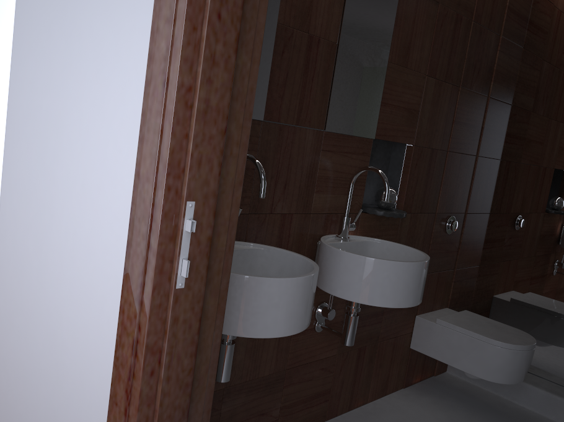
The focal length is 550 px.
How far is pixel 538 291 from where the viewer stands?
3001 mm

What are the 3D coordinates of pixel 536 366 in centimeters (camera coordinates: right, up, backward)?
(141, -86, -301)

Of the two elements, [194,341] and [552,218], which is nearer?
[194,341]

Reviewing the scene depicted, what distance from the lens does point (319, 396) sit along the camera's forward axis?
7.82 feet

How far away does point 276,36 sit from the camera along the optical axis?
179cm

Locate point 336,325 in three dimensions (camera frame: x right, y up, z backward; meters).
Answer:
(0.23, -0.49, -2.36)

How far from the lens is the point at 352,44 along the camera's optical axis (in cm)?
205

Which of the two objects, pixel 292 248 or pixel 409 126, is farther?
pixel 409 126

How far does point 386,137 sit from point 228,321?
1228mm

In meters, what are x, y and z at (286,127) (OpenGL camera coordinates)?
(0.02, 0.29, -1.91)

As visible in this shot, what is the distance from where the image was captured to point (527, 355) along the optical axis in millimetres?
2548

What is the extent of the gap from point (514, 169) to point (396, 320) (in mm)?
1148

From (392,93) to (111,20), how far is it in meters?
1.51

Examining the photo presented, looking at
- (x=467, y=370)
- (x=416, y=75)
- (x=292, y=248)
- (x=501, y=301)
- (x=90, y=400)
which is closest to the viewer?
(x=90, y=400)

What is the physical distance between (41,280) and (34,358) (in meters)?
0.18

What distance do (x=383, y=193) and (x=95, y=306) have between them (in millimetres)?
1549

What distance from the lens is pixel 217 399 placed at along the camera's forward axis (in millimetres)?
1955

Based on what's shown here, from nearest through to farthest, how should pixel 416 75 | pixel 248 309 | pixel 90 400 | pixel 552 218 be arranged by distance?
pixel 90 400 → pixel 248 309 → pixel 416 75 → pixel 552 218

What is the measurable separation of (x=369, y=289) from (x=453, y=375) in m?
1.62

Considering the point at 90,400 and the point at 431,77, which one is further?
the point at 431,77

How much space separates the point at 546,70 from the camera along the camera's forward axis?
117 inches

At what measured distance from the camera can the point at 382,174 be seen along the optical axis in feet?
6.70

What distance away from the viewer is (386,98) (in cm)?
228
